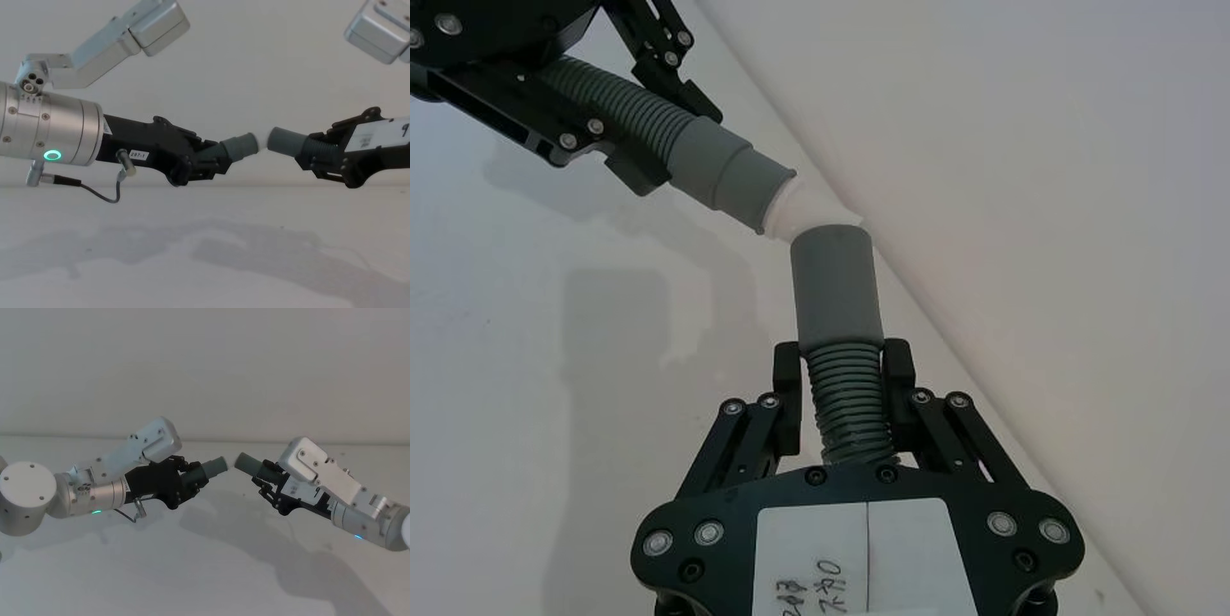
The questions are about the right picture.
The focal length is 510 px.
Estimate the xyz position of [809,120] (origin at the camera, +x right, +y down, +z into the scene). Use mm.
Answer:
(-10, -159, 428)

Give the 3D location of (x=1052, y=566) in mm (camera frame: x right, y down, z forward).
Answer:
(45, 50, 97)

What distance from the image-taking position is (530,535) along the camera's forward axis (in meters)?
0.194

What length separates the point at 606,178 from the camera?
28.4cm

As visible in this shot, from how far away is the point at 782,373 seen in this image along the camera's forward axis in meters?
0.153

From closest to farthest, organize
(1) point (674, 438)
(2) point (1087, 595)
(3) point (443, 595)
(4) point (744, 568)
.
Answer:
(4) point (744, 568), (3) point (443, 595), (1) point (674, 438), (2) point (1087, 595)

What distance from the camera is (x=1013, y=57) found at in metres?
0.323

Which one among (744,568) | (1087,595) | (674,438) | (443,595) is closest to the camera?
(744,568)

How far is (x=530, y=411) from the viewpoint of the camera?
0.213 meters

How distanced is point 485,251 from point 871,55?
305 mm

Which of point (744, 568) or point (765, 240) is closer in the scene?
point (744, 568)

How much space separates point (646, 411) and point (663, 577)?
15.1 cm

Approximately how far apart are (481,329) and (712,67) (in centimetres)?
26.4

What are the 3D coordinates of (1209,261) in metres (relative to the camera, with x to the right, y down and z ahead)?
(0.222, -0.027, 0.287)

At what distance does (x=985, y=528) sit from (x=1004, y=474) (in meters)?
0.024

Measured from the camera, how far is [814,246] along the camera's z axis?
6.46 inches

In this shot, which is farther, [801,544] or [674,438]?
[674,438]

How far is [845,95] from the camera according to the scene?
1.364 ft

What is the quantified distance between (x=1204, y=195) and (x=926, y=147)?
0.182 metres

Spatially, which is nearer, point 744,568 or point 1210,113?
point 744,568

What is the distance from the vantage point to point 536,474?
20.4 centimetres

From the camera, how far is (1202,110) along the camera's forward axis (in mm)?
267

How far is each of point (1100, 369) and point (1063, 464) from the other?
0.247ft
